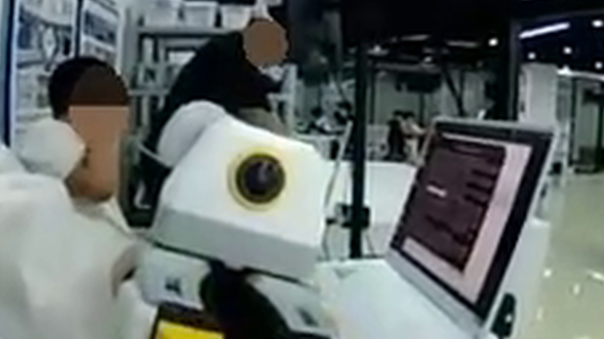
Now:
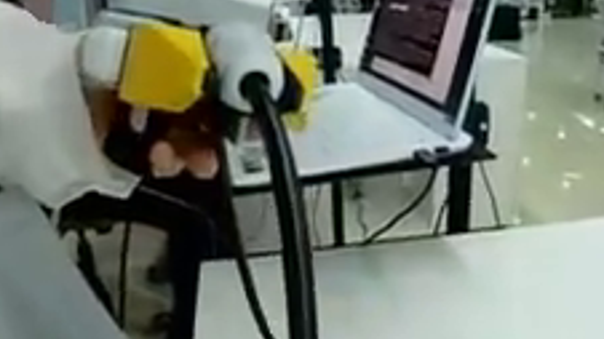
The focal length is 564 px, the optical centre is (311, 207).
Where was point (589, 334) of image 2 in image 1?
out of view
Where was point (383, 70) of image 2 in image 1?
[415, 254]
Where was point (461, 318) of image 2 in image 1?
out of view
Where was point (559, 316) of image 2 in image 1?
out of view
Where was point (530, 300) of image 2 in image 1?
out of view
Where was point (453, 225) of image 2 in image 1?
out of view
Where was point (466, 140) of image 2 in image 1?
out of view
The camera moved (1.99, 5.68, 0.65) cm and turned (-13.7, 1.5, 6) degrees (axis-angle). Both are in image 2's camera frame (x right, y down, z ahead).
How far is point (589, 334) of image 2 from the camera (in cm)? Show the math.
Same point in image 1: out of view, so can't triangulate
Depth by eye ≈ 50.8 cm
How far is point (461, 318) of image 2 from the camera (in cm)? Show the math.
Same point in image 1: out of view, so can't triangulate
Depth by eye ≈ 55.6 cm
